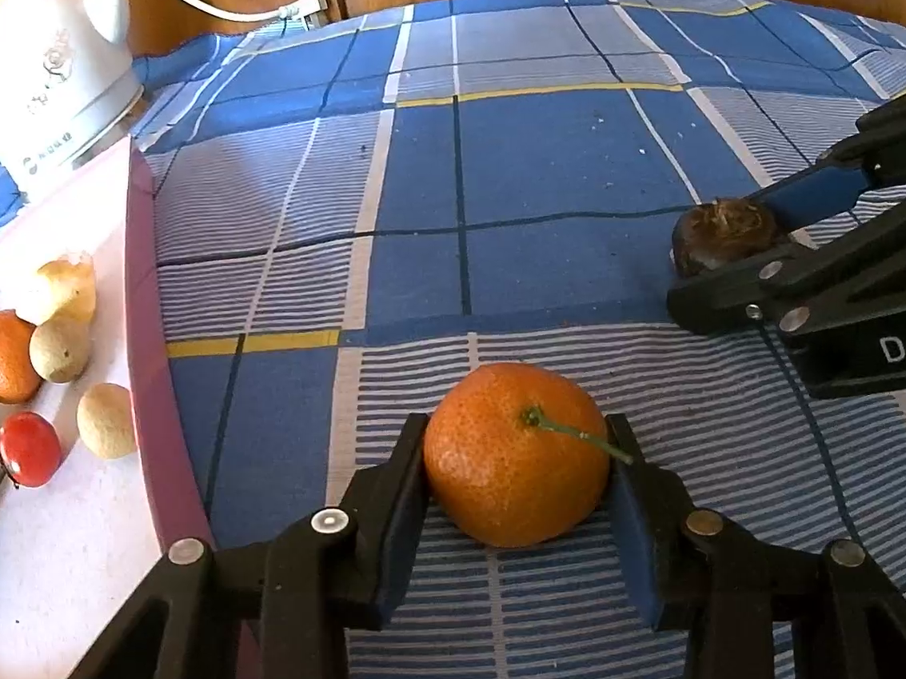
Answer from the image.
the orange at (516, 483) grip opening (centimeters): 3.4
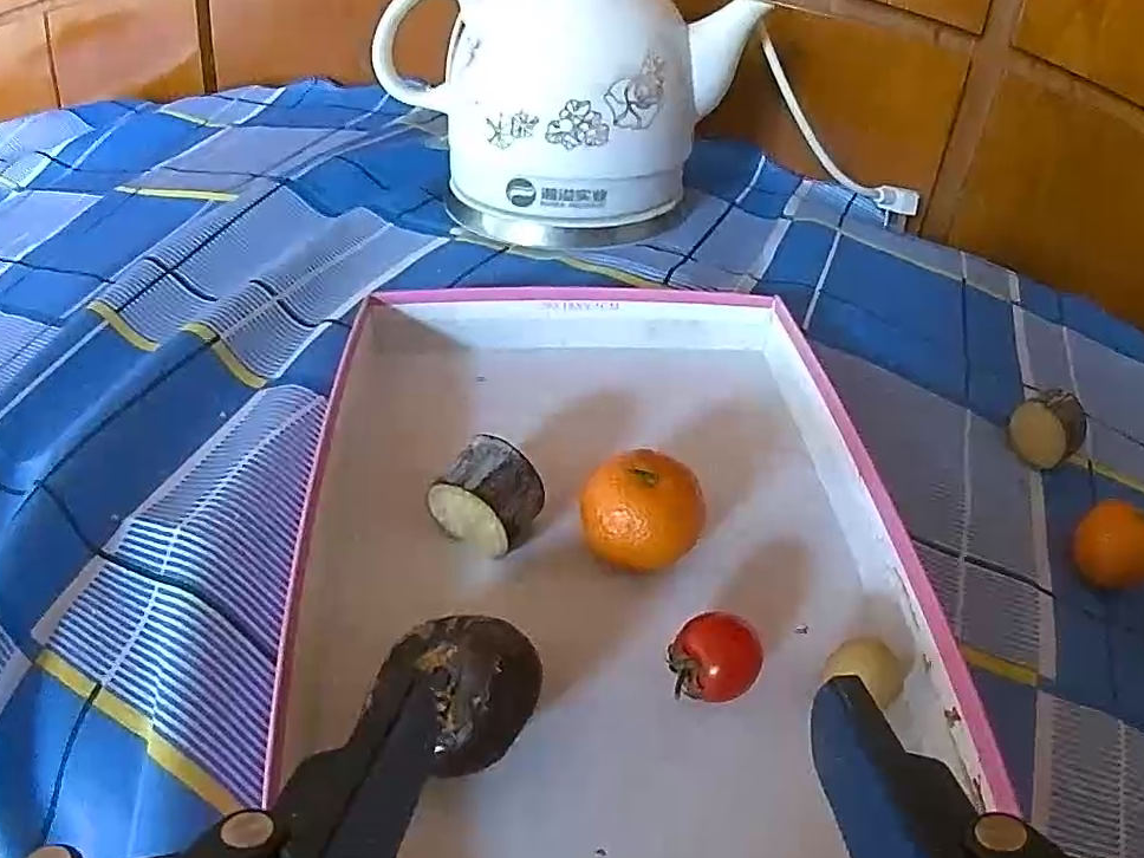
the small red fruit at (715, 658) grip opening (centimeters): 2.7
